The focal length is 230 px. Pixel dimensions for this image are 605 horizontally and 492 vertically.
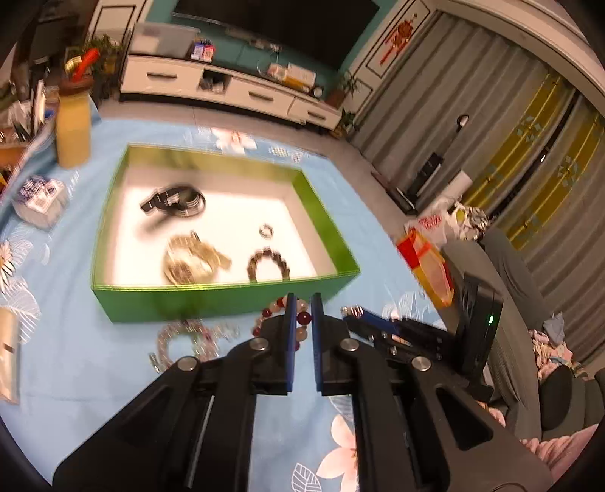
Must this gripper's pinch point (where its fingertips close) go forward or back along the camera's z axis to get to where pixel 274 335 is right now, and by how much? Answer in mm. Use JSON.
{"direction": "back", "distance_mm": 44}

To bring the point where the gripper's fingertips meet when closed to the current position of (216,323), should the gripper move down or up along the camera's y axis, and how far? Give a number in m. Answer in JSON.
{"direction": "down", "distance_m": 0.051}

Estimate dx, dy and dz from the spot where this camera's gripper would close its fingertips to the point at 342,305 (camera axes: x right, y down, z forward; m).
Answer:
(0.056, 0.059, 0.191)

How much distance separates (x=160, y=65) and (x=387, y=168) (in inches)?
93.77

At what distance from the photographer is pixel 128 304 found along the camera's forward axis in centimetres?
14.3

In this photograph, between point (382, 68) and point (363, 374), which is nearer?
point (363, 374)

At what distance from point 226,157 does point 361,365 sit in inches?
12.10

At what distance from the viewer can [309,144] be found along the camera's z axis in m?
1.99

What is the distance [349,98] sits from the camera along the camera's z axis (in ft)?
7.45

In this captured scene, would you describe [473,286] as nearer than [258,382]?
No

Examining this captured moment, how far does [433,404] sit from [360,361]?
3.0cm

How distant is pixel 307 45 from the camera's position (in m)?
1.54

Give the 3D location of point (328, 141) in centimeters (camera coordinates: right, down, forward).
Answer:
(28.1, -106.9, 234.9)

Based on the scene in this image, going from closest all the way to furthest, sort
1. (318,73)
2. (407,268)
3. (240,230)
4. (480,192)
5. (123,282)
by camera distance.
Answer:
(123,282)
(240,230)
(407,268)
(480,192)
(318,73)

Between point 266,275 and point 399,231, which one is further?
point 399,231

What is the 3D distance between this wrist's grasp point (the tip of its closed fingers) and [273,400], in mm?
141

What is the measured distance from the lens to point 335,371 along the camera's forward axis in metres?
0.07

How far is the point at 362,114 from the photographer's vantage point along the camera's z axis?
8.223 feet

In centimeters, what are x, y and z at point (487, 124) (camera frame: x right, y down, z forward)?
(171.0, -107.0, 143.6)

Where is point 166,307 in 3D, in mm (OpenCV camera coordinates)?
(-115, 57, 168)

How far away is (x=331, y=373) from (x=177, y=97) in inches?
76.06

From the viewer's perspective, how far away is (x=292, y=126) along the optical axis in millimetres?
2075

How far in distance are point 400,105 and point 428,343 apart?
269.2 centimetres

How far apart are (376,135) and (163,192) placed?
271.2 centimetres

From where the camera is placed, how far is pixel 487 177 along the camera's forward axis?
5.060ft

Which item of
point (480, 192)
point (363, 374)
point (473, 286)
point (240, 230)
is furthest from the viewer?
point (480, 192)

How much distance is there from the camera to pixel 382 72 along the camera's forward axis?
2068 millimetres
